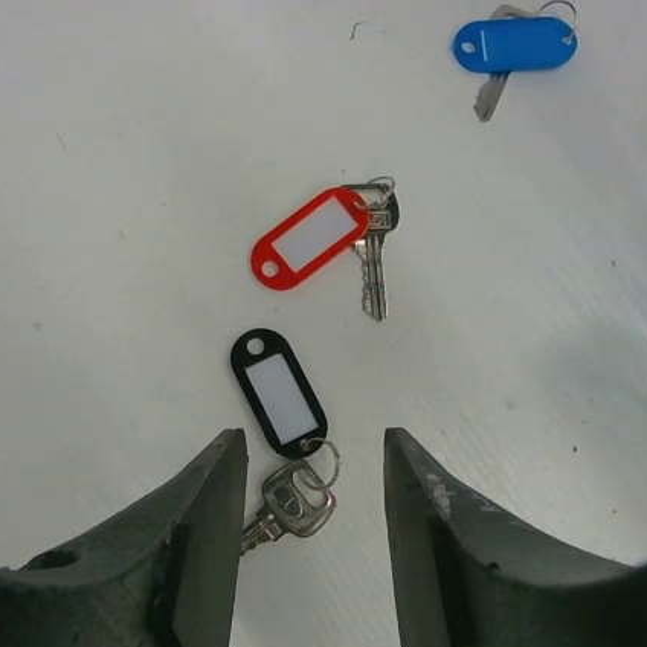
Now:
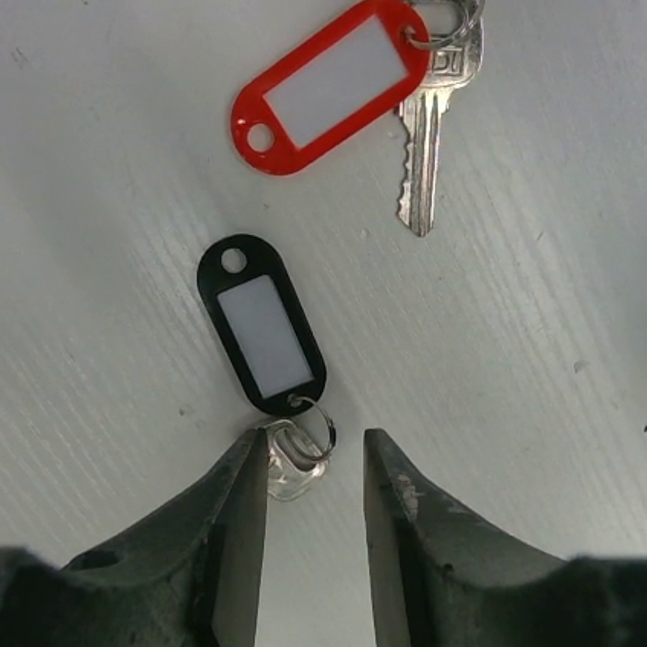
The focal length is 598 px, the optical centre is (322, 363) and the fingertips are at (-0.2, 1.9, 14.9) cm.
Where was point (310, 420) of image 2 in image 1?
[318, 459]
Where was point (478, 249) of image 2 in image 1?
[422, 330]
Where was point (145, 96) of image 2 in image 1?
[198, 251]
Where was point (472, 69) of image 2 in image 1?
[396, 222]
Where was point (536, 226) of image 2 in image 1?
[457, 312]
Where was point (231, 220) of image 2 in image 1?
[252, 320]
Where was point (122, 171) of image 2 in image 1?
[181, 295]
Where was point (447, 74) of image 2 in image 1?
[382, 226]
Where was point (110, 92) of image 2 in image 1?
[176, 250]
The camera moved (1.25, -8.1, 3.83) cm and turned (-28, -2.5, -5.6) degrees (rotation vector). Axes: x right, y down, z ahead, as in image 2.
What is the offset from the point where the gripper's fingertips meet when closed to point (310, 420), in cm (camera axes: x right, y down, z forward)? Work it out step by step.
Same point in image 1: (318, 459)
Lens distortion: small
Without the rotation = (318, 459) rotated by (28, 2.5, 5.6) degrees = (350, 159)
Shift in y = 159 − 420 = -261 px
Pixels from centre = 159 − 363 = -204 px
Depth = (focal length × move down − pixels from centre × move ahead) / shift = (598 × (-8.1) − (-204) × 3.83) / (-261) = (-4843.8 − (-781.32)) / (-261) = -4062.48 / (-261) = 15.6 cm
Right of the camera = (x − centre x) × depth / focal length = (310 − 322) × 15.6 / 598 = -0.3 cm
Down from the camera = (y − centre y) × depth / focal length = (420 − 363) × 15.6 / 598 = 1.5 cm
From the fingertips = (right, down, depth) − fingertips = (-0.3, 1.5, 15.6) − (-0.2, 1.9, 14.9) = (-0.1, -0.4, 0.7) cm
Between the fingers? maybe
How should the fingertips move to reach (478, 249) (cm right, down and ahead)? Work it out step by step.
Same point in image 1: (422, 330)
Lens distortion: small
Without the rotation = (422, 330) rotated by (28, 2.5, 5.6) degrees = (488, 14)
Shift in y = 14 − 249 = -235 px
Pixels from centre = 14 − 363 = -349 px
Depth = (focal length × move down − pixels from centre × move ahead) / shift = (598 × (-8.1) − (-349) × 3.83) / (-235) = (-4843.8 − (-1336.67)) / (-235) = -3507.13 / (-235) = 14.9 cm
Right of the camera = (x − centre x) × depth / focal length = (478 − 322) × 14.9 / 598 = 3.9 cm
Down from the camera = (y − centre y) × depth / focal length = (249 − 363) × 14.9 / 598 = -2.8 cm
From the fingertips = (right, down, depth) − fingertips = (3.9, -2.8, 14.9) − (-0.2, 1.9, 14.9) = (4.1, -4.7, 0.0) cm
Between the fingers? no
